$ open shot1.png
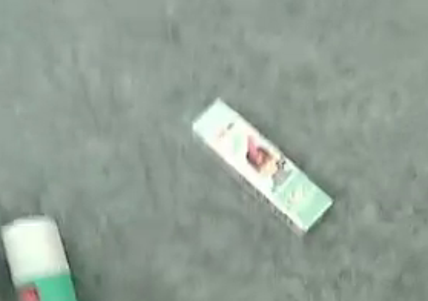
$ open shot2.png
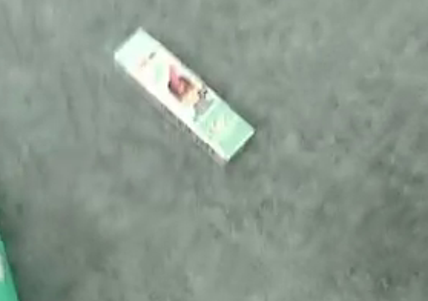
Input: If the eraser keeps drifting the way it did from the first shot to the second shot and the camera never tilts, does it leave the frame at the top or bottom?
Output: top
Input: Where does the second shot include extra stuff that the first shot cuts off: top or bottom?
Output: bottom
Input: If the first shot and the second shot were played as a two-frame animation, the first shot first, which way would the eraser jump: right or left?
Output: left
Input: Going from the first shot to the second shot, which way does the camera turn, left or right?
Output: right
